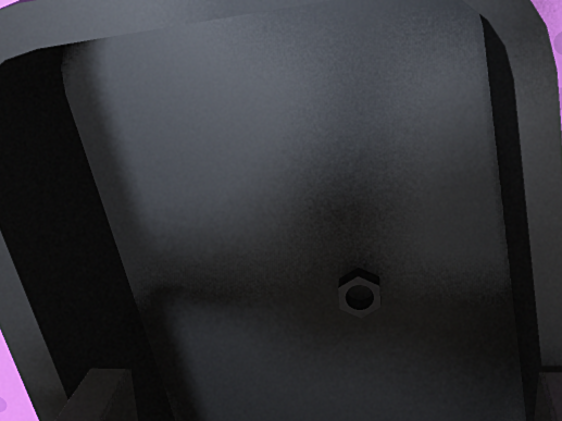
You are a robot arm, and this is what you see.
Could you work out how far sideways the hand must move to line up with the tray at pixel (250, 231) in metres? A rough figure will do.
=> 0.02 m left
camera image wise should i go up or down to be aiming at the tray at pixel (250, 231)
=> up
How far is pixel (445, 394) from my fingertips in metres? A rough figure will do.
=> approx. 0.06 m
